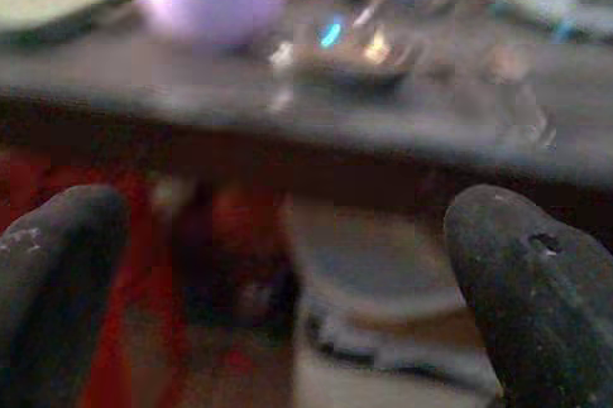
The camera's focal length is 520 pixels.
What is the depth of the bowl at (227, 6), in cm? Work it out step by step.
True size ≈ 12.6 cm
Edge pixels: (140, 6), (285, 6)
Size in the image = 285 − 140 = 145 px
Depth = focal length × true size / size in the image = 520 × 12.6 / 145 = 45.2 cm
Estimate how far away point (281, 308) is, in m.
0.959
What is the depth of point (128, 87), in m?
0.371
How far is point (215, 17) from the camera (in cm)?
42.0
